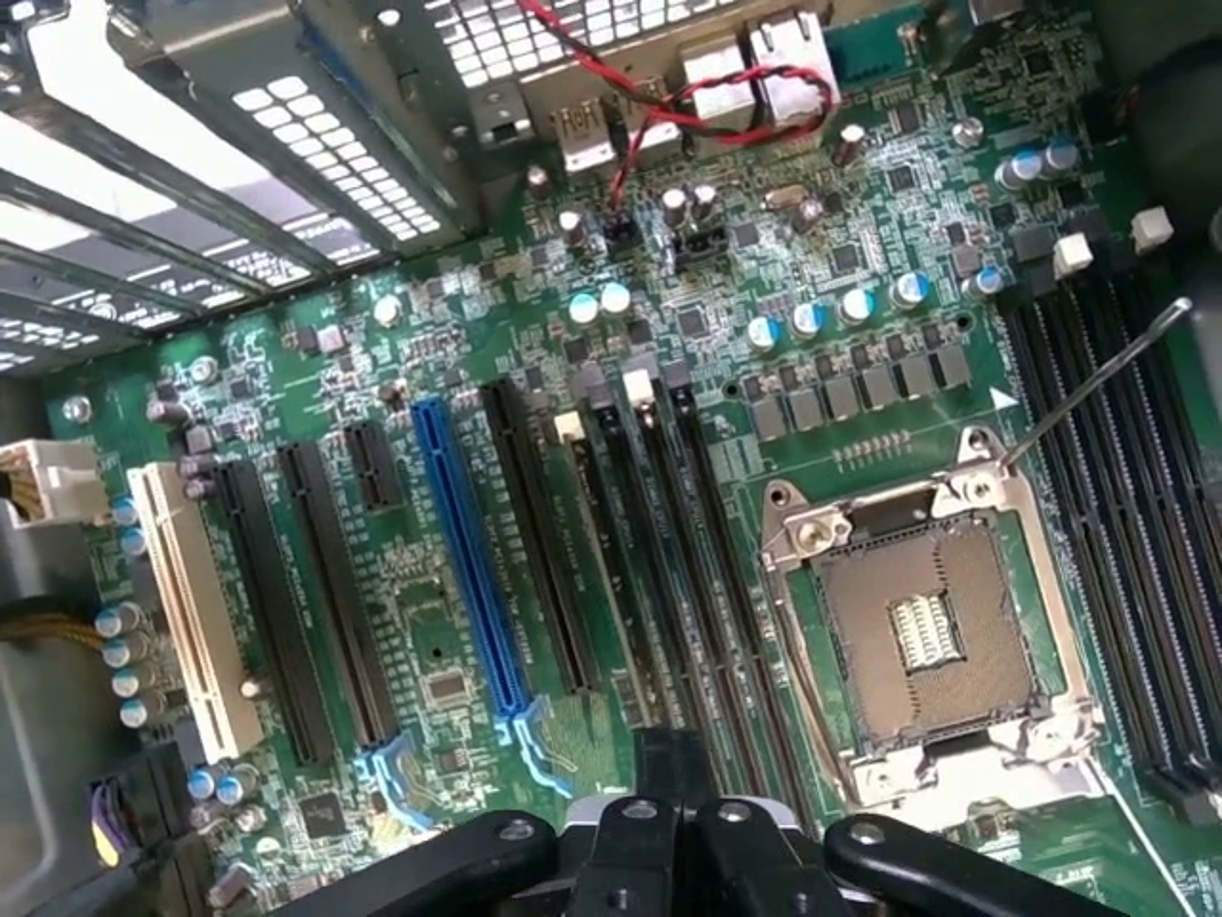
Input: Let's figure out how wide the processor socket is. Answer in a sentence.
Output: The width of the processor socket is 0.078 meters.
